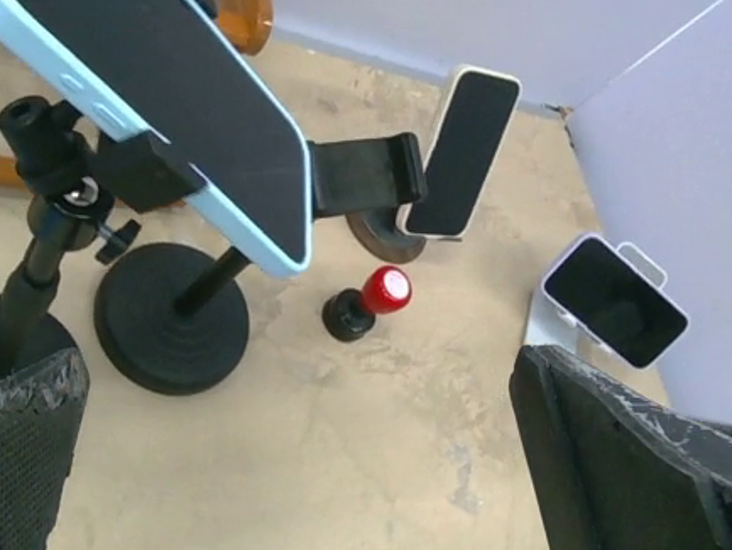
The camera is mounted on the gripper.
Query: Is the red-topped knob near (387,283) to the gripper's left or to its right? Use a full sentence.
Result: Horizontally, the red-topped knob near (387,283) is offset from the gripper to the right.
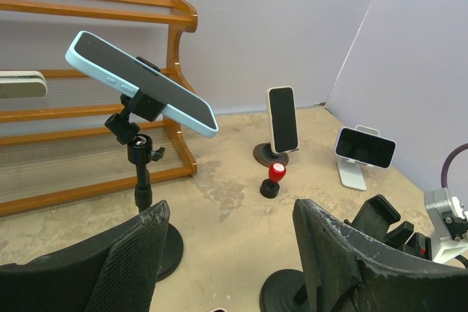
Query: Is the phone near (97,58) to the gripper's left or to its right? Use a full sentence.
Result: Horizontally, the phone near (97,58) is offset from the gripper to the left.
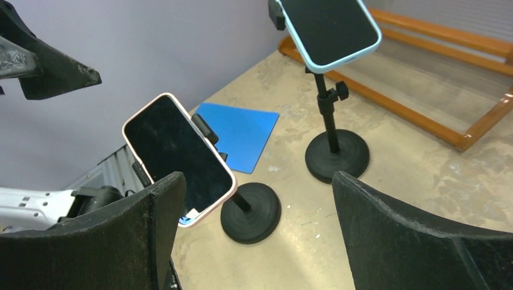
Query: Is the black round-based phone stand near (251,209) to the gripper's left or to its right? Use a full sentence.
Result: Horizontally, the black round-based phone stand near (251,209) is offset from the gripper to the left.
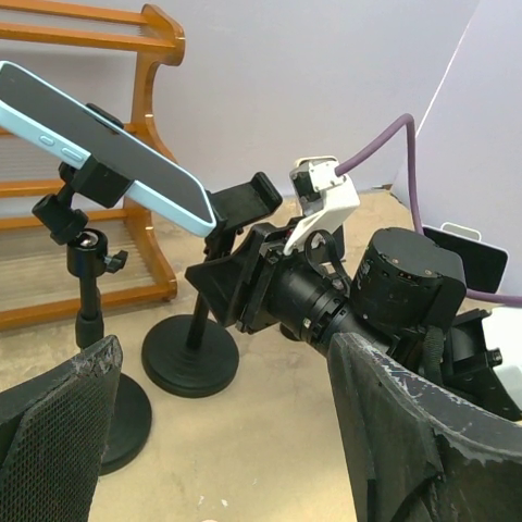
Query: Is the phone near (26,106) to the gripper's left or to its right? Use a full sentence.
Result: Horizontally, the phone near (26,106) is offset from the gripper to the left.
